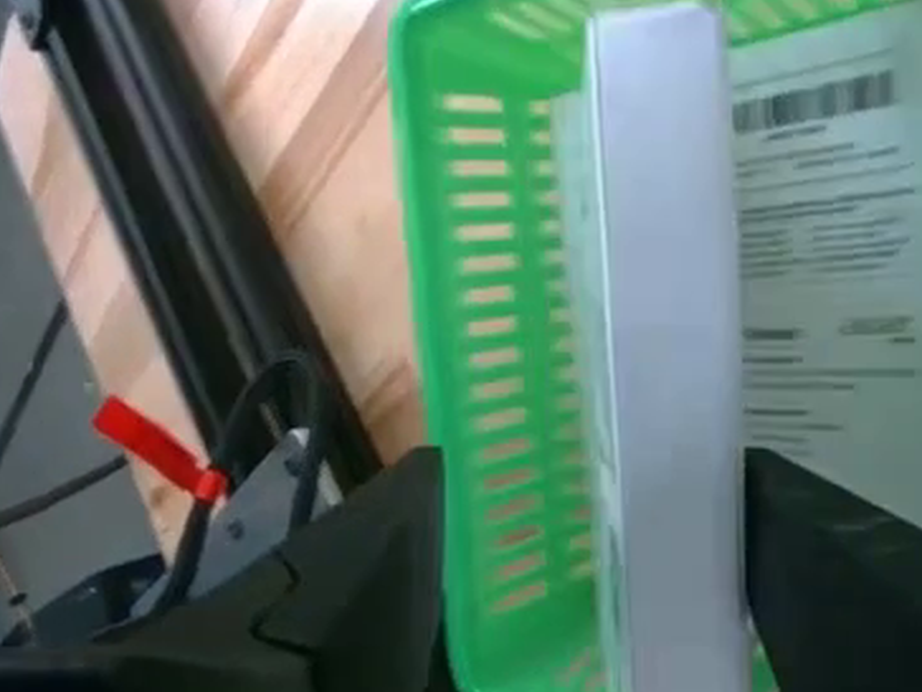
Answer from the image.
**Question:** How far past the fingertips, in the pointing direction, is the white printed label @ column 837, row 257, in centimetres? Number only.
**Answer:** 4.9

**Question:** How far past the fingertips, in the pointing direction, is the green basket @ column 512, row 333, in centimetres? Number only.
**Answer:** 8.1

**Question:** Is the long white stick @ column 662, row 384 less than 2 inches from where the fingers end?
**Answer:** yes

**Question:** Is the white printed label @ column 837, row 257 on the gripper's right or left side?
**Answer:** right

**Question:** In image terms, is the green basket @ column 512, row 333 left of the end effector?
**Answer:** yes

